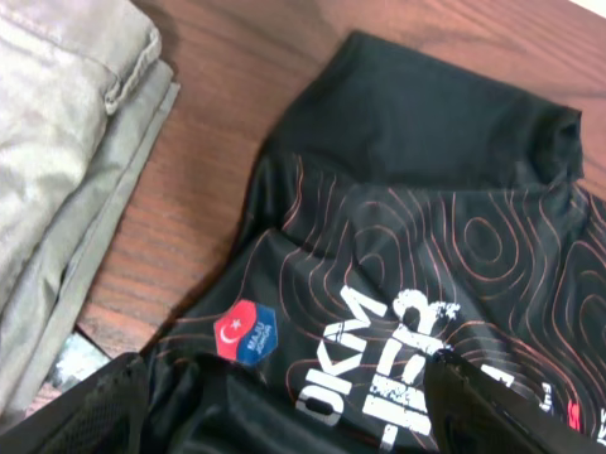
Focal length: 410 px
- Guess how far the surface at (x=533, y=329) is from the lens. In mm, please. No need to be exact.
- 315 mm
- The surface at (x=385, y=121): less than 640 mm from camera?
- Yes
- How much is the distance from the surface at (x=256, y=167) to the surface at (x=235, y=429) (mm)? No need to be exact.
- 161 mm
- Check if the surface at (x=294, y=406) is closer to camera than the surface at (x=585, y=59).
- Yes
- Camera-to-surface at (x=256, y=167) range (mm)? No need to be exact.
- 267 mm
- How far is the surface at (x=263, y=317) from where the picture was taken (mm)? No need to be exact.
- 247 mm
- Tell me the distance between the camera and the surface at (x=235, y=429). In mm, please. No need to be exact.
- 237 mm
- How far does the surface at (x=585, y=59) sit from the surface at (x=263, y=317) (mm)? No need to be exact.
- 350 mm
